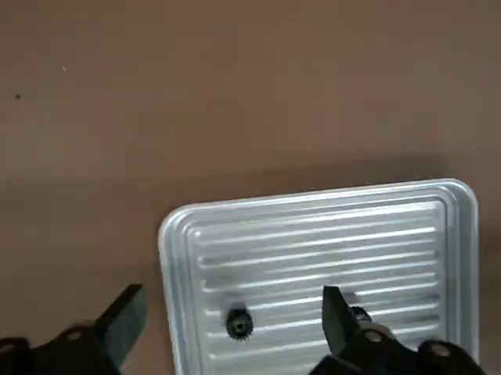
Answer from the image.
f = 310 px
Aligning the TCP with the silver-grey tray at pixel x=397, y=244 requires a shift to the right.
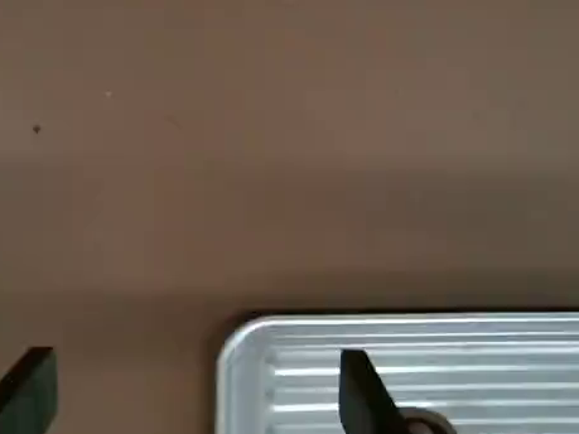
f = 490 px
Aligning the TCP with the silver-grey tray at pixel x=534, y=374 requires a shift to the right.
